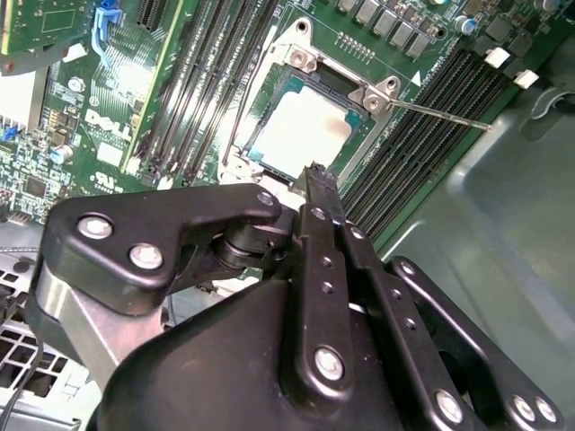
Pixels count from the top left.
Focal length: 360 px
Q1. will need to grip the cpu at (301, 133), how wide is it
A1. About 0.043 m.

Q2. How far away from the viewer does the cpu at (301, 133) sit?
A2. About 0.196 m.

